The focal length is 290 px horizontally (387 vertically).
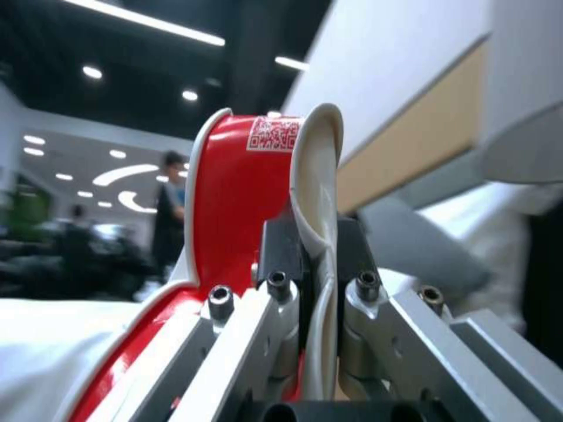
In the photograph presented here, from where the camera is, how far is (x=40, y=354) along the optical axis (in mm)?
318

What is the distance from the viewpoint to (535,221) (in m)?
0.342

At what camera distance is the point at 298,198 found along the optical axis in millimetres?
118

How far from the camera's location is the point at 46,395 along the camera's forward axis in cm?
30.5

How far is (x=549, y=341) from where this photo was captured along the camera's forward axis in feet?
1.067

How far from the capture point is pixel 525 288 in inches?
13.27

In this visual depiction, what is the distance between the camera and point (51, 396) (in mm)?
306

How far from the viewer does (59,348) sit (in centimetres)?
32.8

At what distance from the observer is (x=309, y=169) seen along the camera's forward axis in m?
0.124
